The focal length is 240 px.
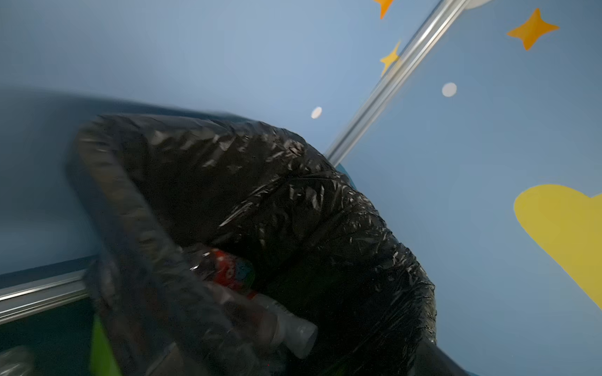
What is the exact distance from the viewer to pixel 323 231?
1.181 feet

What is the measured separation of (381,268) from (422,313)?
0.261 ft

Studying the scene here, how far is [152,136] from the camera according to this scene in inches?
7.09

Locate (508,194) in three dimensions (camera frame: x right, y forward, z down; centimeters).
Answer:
(39.9, 45.5, 1.4)

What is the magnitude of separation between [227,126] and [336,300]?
11.08 inches

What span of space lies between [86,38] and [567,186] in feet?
2.213

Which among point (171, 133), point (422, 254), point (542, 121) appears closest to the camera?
point (171, 133)

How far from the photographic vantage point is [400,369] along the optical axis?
0.242 meters

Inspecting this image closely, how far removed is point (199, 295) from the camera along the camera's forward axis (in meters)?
0.110

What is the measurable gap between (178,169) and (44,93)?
0.361 ft

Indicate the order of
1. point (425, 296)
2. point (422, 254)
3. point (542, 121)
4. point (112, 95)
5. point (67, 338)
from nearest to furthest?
point (112, 95) → point (425, 296) → point (67, 338) → point (542, 121) → point (422, 254)

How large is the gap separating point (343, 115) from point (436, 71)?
19.9cm

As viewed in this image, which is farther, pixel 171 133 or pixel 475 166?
pixel 475 166

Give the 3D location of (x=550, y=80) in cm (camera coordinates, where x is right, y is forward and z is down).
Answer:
(42.2, 41.9, -16.9)

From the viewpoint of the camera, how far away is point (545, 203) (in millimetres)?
430

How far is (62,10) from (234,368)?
241 millimetres

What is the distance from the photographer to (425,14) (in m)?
0.459

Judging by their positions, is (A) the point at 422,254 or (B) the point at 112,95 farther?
(A) the point at 422,254

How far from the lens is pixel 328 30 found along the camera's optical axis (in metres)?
0.336

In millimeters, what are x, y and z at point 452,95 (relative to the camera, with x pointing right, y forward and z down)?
(303, 490, -171)

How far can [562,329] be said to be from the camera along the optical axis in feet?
1.386

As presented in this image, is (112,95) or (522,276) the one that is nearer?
(112,95)

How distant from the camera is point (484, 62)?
1.515 feet
